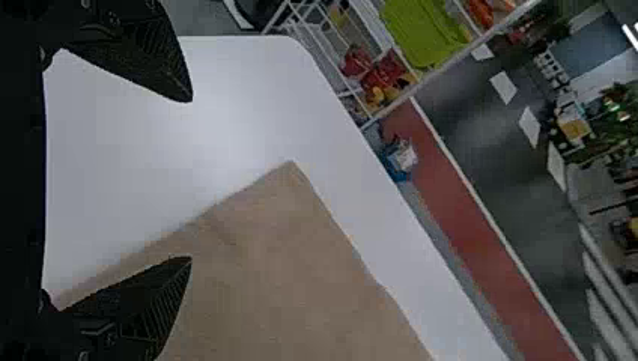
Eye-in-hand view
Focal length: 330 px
**Question:** what is distance of pixel <390, 136> to the camera
Give it in centimeters. No need to be exact.
**Answer:** I'd estimate 244 cm.

**Question:** Quick one: pixel <100, 217> or pixel <158, 184>, which is farther out from the camera?
**Answer:** Pixel <158, 184> is further.

**Question:** Pixel <604, 253> further away than pixel <68, 136>?
**Answer:** yes

**Question:** Would you say pixel <214, 232> is behind pixel <357, 113>, depth-wise, from the camera's view?
**Answer:** no

**Question:** Please determine how far apart pixel <68, 136> and pixel <357, 113> are. Give it in centimeters. No need to be exact.
**Answer:** Approximately 147 cm.

